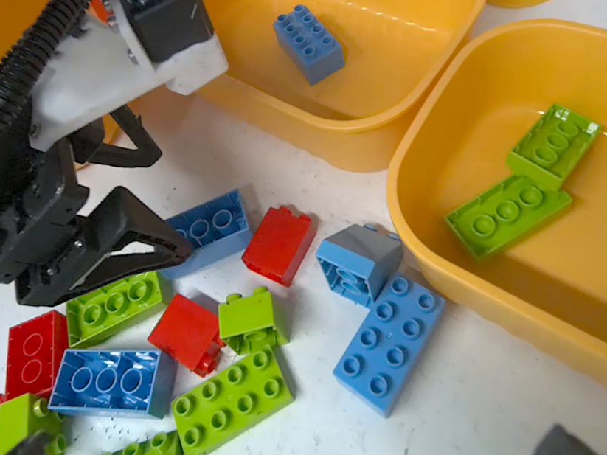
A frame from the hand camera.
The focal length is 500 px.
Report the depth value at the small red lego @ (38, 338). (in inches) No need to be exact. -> 12
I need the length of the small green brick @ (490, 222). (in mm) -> 56
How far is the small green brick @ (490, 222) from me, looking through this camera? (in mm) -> 287
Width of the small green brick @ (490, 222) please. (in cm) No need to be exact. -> 3
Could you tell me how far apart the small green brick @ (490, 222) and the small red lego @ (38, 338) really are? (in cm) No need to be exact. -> 28
